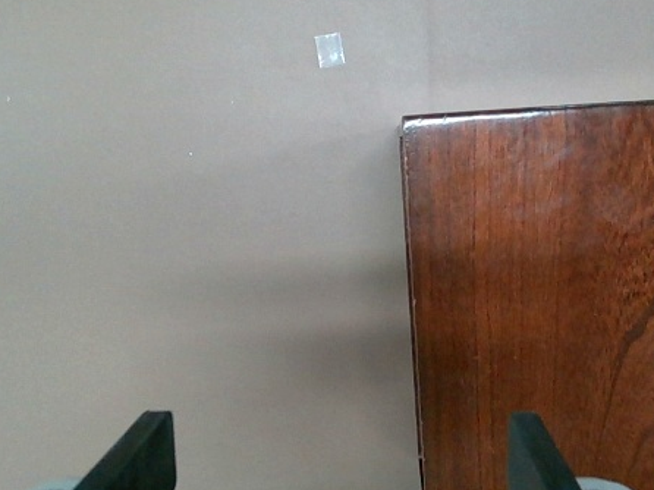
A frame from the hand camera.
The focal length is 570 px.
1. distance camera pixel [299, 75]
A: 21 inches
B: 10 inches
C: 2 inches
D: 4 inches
A
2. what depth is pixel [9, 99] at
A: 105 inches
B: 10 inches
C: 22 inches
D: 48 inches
C
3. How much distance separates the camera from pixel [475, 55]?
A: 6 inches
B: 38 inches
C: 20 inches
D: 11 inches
C
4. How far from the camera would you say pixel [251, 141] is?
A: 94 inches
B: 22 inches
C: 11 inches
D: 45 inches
B
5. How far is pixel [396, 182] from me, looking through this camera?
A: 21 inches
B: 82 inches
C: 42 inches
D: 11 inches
A
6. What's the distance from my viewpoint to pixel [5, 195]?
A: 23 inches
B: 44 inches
A
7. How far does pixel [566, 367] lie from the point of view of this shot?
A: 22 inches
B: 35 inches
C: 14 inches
C
